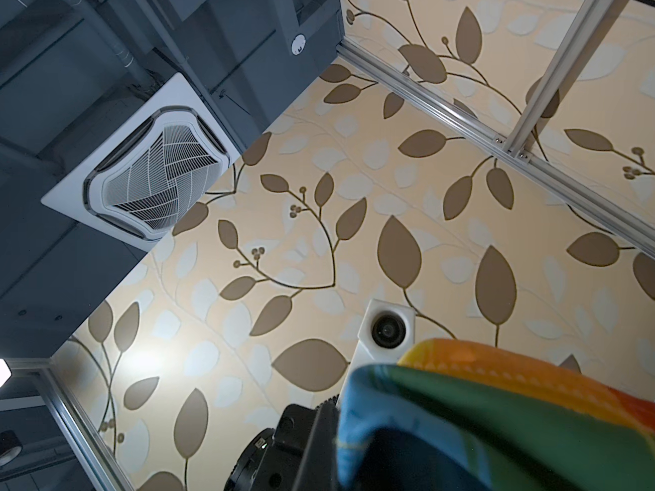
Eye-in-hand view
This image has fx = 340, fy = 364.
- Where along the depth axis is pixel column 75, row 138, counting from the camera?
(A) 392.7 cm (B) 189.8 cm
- B
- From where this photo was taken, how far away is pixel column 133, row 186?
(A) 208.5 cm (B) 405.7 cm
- A
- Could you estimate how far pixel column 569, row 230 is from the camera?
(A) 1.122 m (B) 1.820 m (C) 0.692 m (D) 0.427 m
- C
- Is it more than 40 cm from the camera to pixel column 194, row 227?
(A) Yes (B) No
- A
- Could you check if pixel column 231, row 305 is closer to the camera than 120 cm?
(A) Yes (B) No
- A
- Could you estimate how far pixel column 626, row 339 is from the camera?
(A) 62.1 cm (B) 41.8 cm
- A
